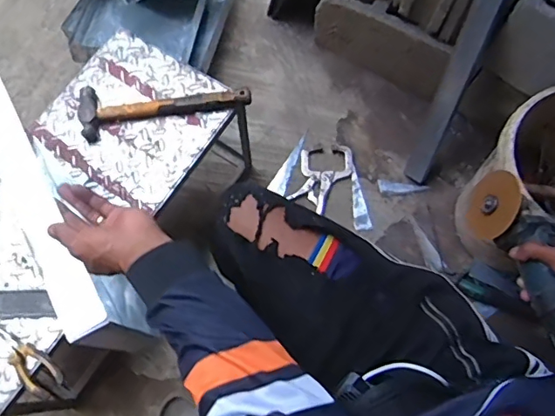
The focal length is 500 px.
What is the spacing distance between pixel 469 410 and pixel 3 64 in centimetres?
136.4

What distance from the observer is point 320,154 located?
1.221 metres

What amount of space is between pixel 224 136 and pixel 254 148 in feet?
0.267

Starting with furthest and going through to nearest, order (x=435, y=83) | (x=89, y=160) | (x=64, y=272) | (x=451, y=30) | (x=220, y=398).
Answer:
(x=435, y=83) → (x=451, y=30) → (x=89, y=160) → (x=64, y=272) → (x=220, y=398)

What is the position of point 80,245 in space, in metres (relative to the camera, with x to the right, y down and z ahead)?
(-0.206, 0.039, 0.512)

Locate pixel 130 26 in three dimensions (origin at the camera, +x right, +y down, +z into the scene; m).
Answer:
(-0.364, -0.449, 1.230)

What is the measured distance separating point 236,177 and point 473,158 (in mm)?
597

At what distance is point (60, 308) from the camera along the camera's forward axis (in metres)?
0.545

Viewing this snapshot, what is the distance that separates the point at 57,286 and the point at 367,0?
946mm

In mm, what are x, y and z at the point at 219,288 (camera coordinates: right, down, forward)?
(-56, 77, 473)

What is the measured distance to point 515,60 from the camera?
3.366ft

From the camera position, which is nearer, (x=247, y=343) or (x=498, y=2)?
(x=247, y=343)

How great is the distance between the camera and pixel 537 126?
1022 millimetres

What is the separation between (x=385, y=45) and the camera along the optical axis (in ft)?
3.901

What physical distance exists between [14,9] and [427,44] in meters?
1.099

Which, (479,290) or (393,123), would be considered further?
(393,123)

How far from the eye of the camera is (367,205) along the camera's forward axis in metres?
1.191

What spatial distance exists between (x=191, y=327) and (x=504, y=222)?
19.52 inches

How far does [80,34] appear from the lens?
1187mm

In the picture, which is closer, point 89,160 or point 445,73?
point 89,160

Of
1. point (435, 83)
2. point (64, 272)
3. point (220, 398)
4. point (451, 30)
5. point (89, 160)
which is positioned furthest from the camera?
point (435, 83)

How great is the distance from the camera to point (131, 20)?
1.240 metres

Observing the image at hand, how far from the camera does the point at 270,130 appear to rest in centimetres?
125.7
